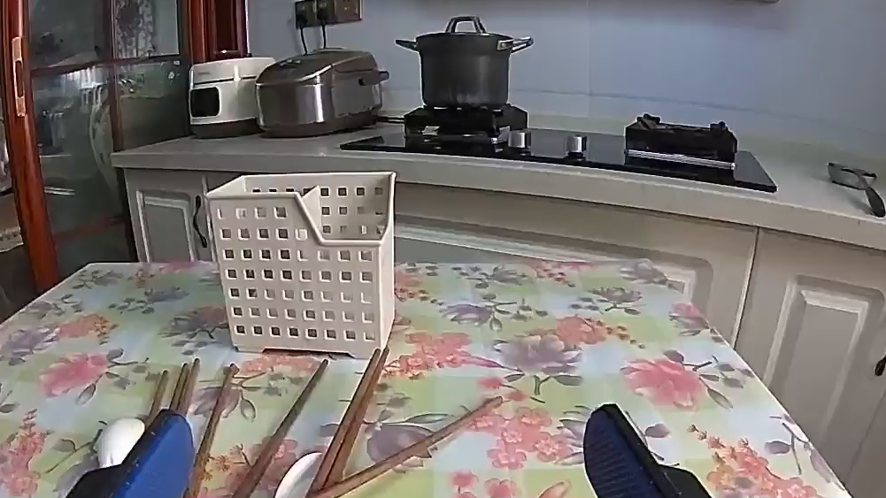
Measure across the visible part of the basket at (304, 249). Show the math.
True size ≈ 16.1 cm
Edge pixels: (300, 174), (300, 349)
Size in pixels = 349 − 174 = 175 px
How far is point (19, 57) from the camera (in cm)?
115.2
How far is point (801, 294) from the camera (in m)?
0.64
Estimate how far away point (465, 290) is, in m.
0.61
